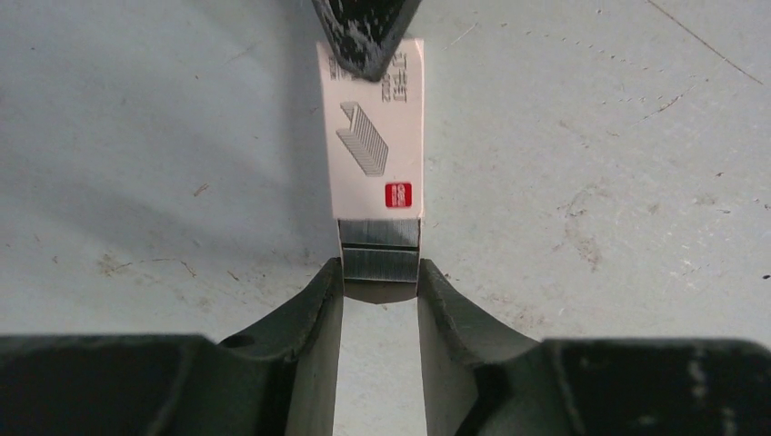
<question>Work out how far the grey tray at (378, 244) is from the camera's viewpoint. I need it in inches.</question>
<answer>about 5.2 inches</answer>
<question>Is the staple box at (372, 118) still farther away than 1 inch along the line the tool tip is pointing? True or false?</question>
<answer>false</answer>
